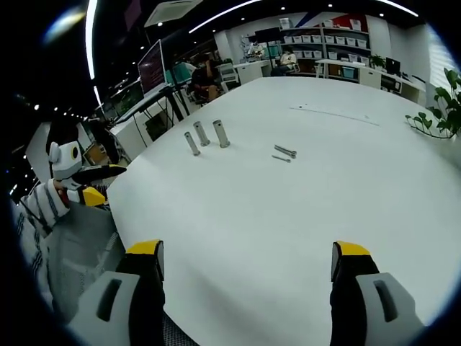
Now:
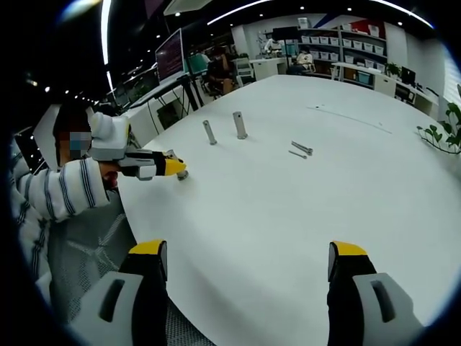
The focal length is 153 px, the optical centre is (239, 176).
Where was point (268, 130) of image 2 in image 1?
[251, 135]
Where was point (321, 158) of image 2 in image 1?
[306, 159]
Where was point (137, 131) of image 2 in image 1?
[127, 145]
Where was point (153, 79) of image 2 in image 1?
[140, 91]
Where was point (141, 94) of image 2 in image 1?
[128, 107]
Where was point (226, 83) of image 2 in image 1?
[211, 90]
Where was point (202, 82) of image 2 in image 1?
[188, 91]
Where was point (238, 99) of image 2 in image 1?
[220, 107]
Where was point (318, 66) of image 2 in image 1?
[302, 65]
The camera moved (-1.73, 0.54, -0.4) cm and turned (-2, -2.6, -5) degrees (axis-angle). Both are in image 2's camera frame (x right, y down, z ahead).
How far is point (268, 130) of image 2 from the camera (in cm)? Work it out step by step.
Match in image 1: (251, 135)
Lens distortion: small
Corrected for the turn = (251, 135) rotated by (2, 2.6, 5) degrees = (262, 131)
Shift in x = 262 − 268 = -6 px, too small to triangulate
Estimated depth ≈ 36.7 cm
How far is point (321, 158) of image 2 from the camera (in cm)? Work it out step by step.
Match in image 1: (306, 159)
Lens distortion: too large to triangulate
Estimated depth ≈ 25.7 cm
